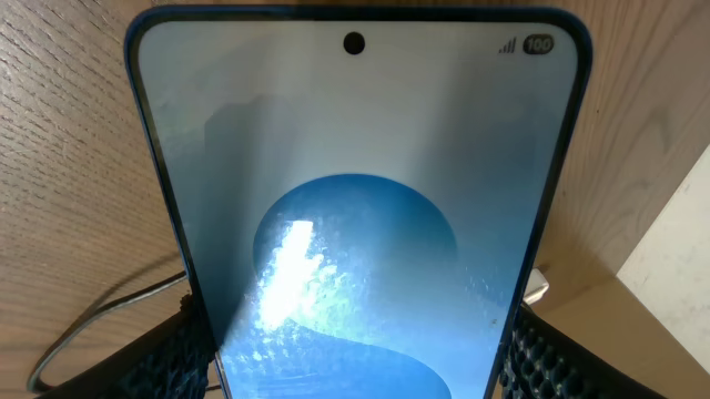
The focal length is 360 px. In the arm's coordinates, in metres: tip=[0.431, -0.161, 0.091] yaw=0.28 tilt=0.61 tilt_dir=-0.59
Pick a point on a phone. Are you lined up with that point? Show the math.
Phone: at (358, 128)
Spot straight below the gripper: (353, 327)
Error right in the image ≈ 0.007 m
Error up in the image ≈ 0.053 m
Image right, in the arm's axes = (cos(yaw), sin(yaw)) = (cos(0.28), sin(0.28)) = (0.961, 0.276)
Image up, in the arm's axes = (-sin(yaw), cos(yaw)) = (-0.276, 0.961)
Move = error right * image right + error up * image up = 0.007 * (0.961, 0.276) + 0.053 * (-0.276, 0.961) = (-0.008, 0.053) m
New position = tip + move = (0.431, -0.161) + (-0.008, 0.053) = (0.423, -0.108) m
Distance to move = sqrt((-0.008)^2 + 0.053^2) = 0.054 m
Lined up (within 0.02 m)? 0.054 >= 0.02, so no
